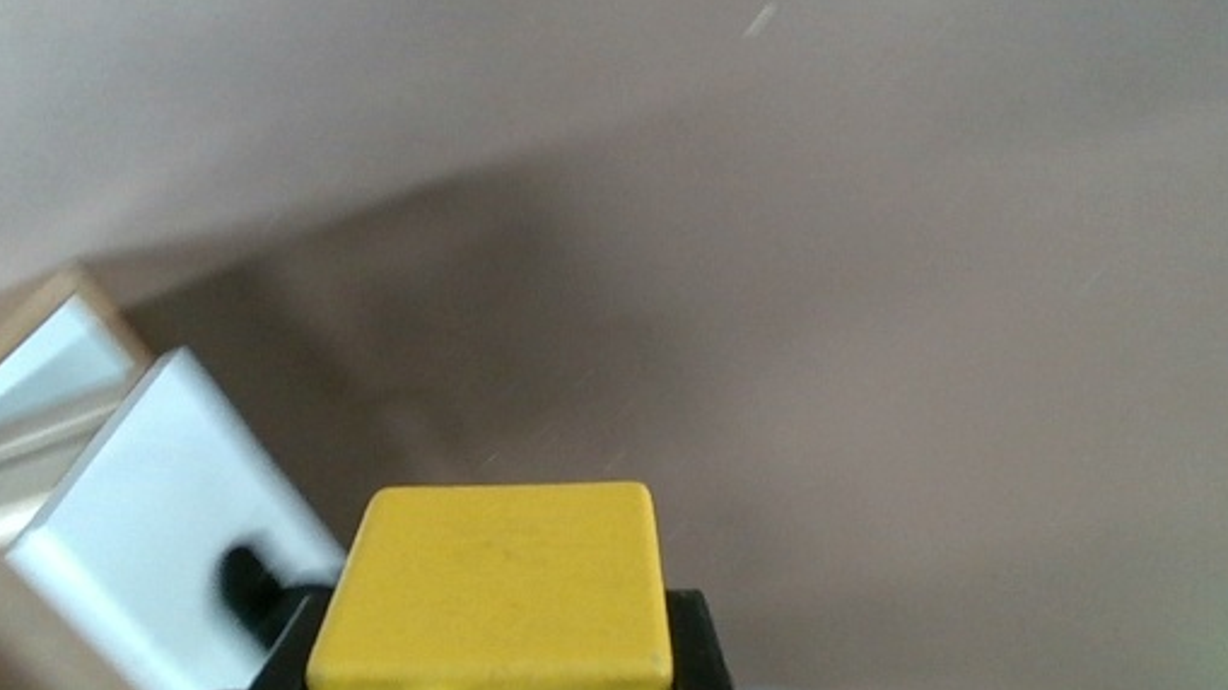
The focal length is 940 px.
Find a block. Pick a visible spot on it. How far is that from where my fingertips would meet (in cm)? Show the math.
Where the fingertips would meet: pixel (504, 633), depth ≈ 16.4 cm
Block: pixel (493, 657), depth ≈ 12.7 cm
Ahead = object depth − fingertip depth = 12.7 − 16.4 = -3.7 cm
Right of the fingertips ≈ 0.1 cm
Down from the fingertips ≈ -1.0 cm
Distance = √(ahead² + right² + down²) = √((-3.7)² + 0.1² + (-1.0)²) = 3.8 cm
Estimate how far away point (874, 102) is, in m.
0.341
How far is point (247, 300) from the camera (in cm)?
43.4
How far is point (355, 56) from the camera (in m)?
0.362
